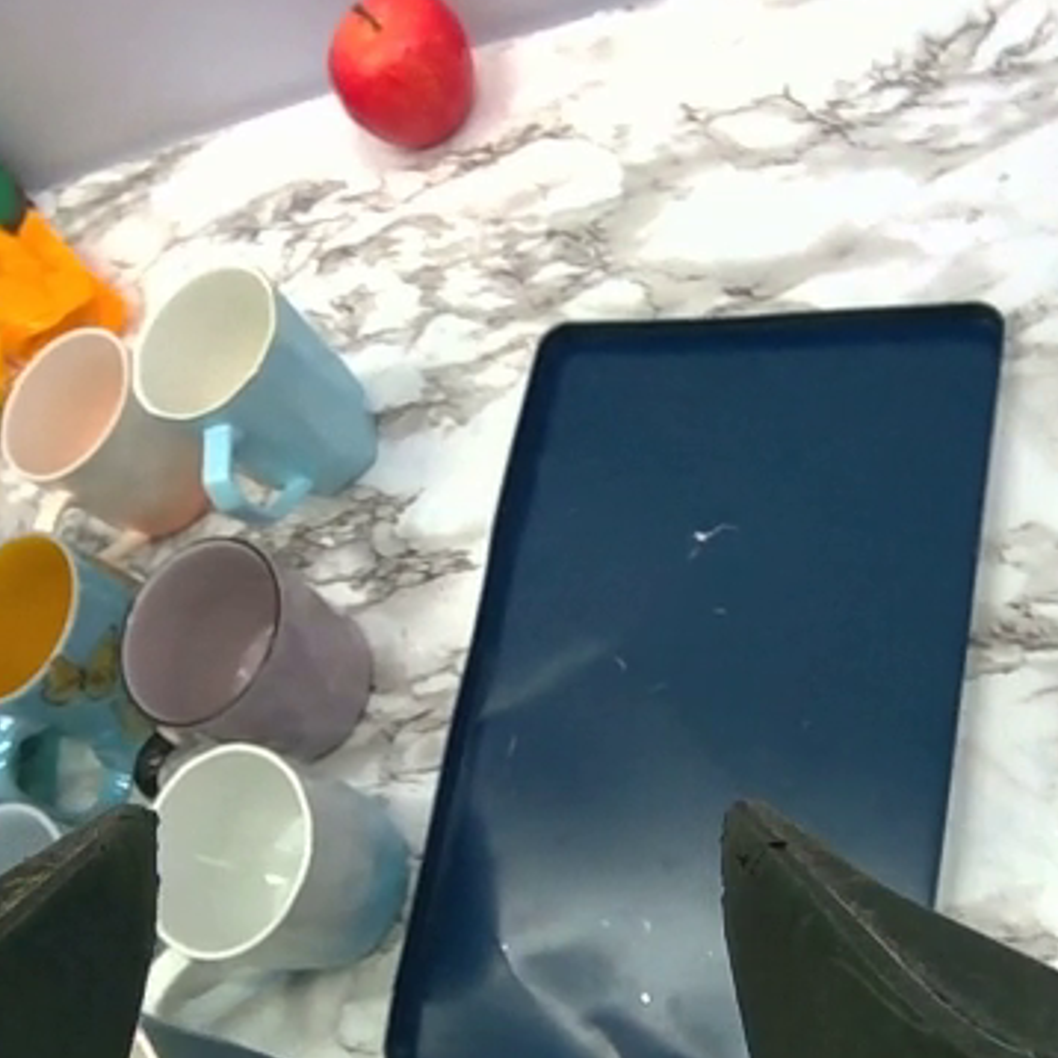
[request] In a per-half count of items, which half's total, right or left, does the slate-blue mug at pixel (234, 364) not add to?
A. right B. left
[reply] A.
[request] If only the left half of the picture were kept, would the white mug at pixel (78, 435) be cropped out?
A. no B. yes
[reply] A.
